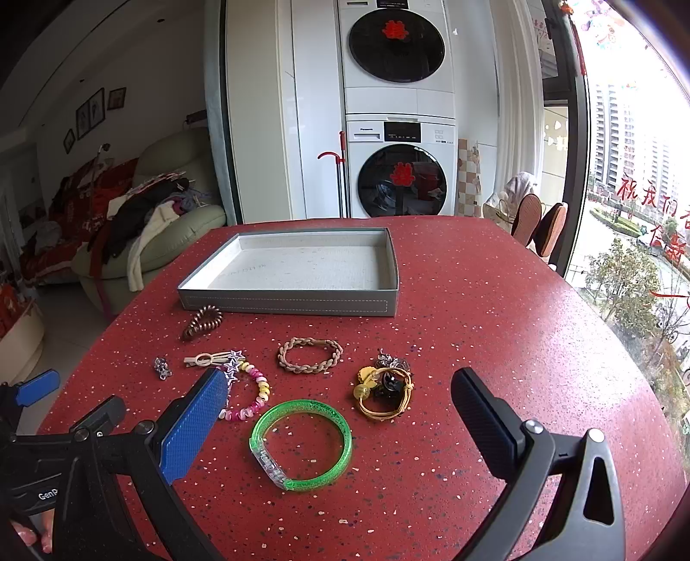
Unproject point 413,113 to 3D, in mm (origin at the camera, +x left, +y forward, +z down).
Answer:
(-394, 1097, -934)

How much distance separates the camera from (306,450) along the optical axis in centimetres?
17.3

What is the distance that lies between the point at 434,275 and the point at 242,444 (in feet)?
1.092

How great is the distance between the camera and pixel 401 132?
1.164m

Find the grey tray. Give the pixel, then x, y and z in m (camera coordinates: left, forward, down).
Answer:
(293,300), at (0.049, 0.299, 0.006)

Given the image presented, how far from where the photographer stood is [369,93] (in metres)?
1.067

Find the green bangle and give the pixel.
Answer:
(301, 445)

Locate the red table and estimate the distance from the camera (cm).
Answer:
(475, 345), 25.0 cm

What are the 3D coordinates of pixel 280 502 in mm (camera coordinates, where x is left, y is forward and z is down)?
(38, 136, 140)

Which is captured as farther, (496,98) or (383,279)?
(496,98)

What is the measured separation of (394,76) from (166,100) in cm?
195.7

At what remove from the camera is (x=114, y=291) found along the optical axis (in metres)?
1.005

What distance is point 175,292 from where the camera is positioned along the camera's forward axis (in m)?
0.389

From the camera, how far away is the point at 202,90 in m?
1.471

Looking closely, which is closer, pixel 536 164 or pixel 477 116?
pixel 536 164

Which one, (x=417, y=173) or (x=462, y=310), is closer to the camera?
(x=462, y=310)

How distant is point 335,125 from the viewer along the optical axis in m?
1.215

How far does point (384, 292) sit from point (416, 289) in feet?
0.287

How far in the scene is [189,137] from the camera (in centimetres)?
132.2

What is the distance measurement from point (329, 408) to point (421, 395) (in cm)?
8.0
